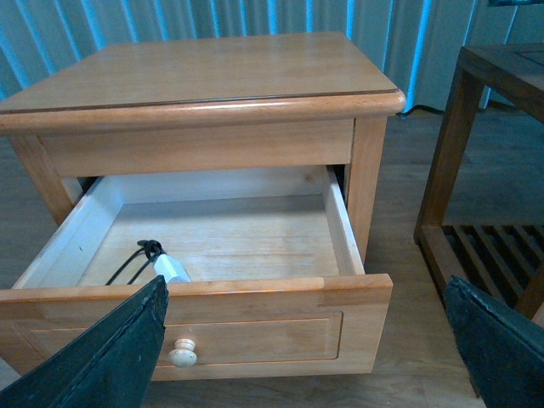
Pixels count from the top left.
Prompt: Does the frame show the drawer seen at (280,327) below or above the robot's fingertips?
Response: below

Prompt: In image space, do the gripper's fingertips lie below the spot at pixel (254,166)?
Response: yes

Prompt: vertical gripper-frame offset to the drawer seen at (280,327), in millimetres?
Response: down by 175 mm

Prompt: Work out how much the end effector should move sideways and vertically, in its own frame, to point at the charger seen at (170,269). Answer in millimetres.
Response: left by 128 mm and down by 192 mm

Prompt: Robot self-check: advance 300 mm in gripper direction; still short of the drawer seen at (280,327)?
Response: no

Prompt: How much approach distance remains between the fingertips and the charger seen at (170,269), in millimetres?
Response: about 230 mm

